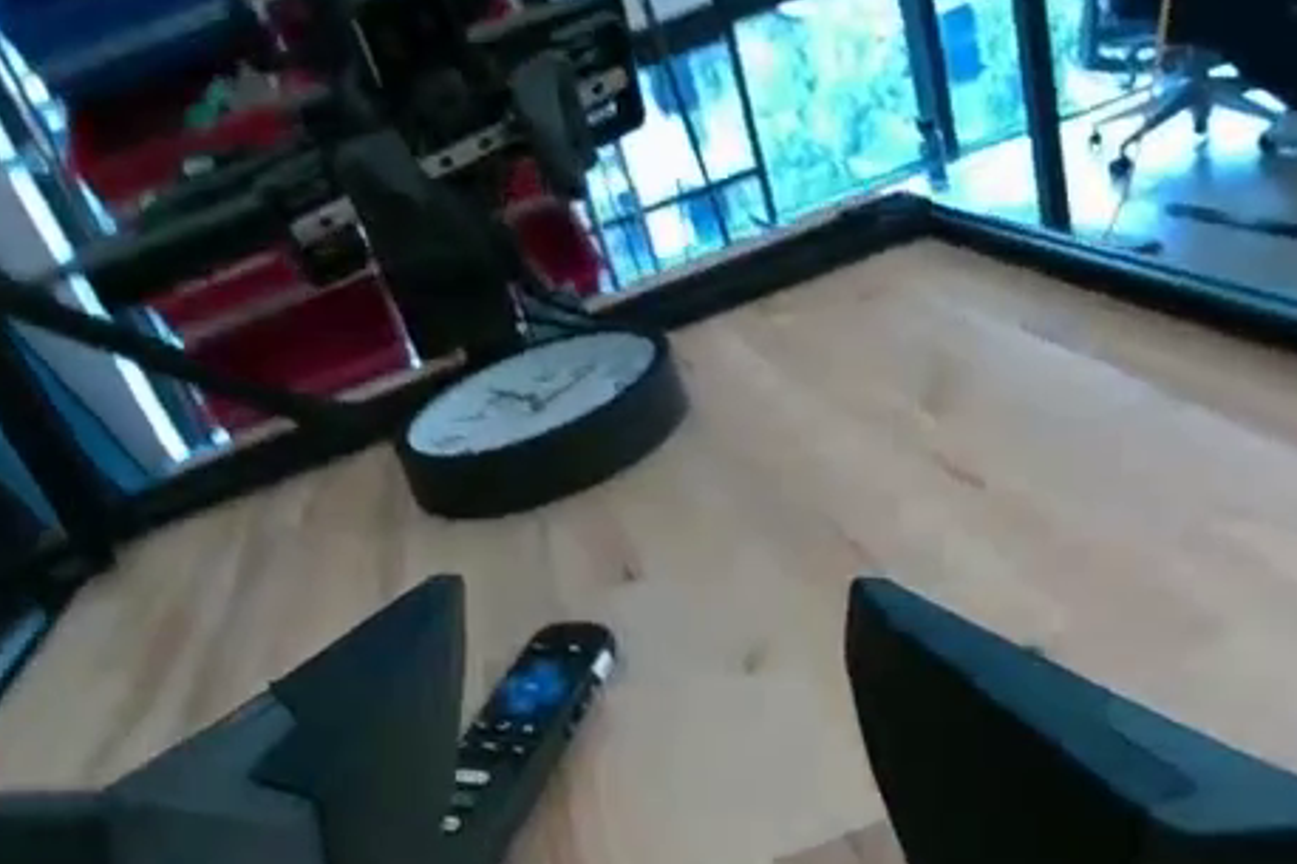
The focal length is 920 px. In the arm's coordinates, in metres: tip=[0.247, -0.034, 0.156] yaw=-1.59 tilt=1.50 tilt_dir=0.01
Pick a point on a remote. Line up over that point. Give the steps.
Remote: at (519, 718)
Where the gripper would land: below the picture
Gap right in the picture ≈ -0.090 m
Gap up in the picture ≈ 0.189 m
Picture right, in the arm's axes = (cos(yaw), sin(yaw)) = (cos(-1.59), sin(-1.59)) = (-0.019, -1.000)
Picture up, in the arm's axes = (-sin(yaw), cos(yaw)) = (1.000, -0.019)
Move = gap right × picture right + gap up × picture up = -0.090 × (-0.019, -1.000) + 0.189 × (1.000, -0.019) = (0.191, 0.086) m
New position = tip + move = (0.247, -0.034) + (0.191, 0.086) = (0.438, 0.052) m
Length of the move = √(0.191² + 0.086²) = 0.209 m
Lined up before moving (within 0.02 m)? 0.209 ≥ 0.02, so no
